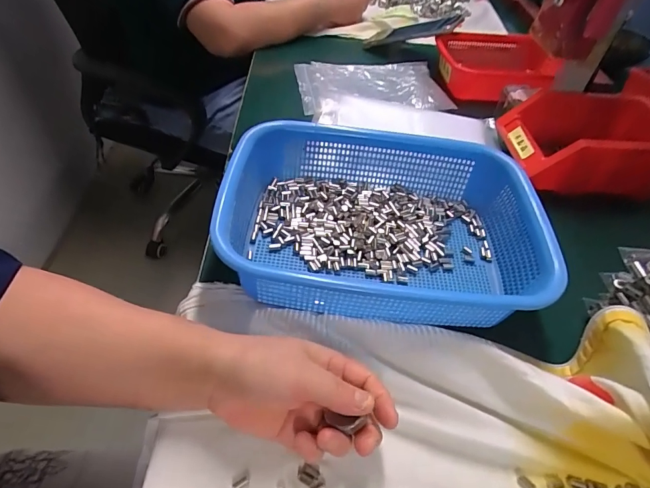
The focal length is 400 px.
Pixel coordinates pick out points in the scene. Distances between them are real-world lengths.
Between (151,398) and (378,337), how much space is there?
0.172 meters

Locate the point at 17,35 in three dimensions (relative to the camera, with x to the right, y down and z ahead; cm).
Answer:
(-67.9, -46.0, 88.5)

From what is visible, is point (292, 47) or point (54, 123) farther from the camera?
point (54, 123)

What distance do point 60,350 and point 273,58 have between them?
0.641 metres

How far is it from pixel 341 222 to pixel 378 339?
0.446 feet

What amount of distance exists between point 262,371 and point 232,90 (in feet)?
2.777

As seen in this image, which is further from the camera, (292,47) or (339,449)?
(292,47)

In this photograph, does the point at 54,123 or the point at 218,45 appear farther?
the point at 54,123

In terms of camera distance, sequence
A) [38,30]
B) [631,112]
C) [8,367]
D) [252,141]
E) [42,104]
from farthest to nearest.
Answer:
[42,104]
[38,30]
[631,112]
[252,141]
[8,367]

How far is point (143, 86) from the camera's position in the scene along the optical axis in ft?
3.037

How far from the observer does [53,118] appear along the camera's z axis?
102.2cm

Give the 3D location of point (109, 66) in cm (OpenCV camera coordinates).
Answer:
(-49.3, -40.6, 91.6)

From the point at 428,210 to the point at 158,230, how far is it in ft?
3.595

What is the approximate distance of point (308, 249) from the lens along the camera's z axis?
393 mm

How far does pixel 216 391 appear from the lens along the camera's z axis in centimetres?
26.0

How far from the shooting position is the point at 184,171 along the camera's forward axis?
1.402 meters

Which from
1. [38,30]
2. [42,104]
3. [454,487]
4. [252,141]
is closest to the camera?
[454,487]

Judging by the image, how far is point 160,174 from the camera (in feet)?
4.561

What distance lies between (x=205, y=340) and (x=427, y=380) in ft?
0.570

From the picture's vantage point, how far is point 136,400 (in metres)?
0.272

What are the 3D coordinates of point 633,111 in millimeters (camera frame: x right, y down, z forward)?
(380, -163, 494)

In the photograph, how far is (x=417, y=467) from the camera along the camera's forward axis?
0.284 meters

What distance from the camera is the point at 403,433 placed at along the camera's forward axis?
29.9 cm
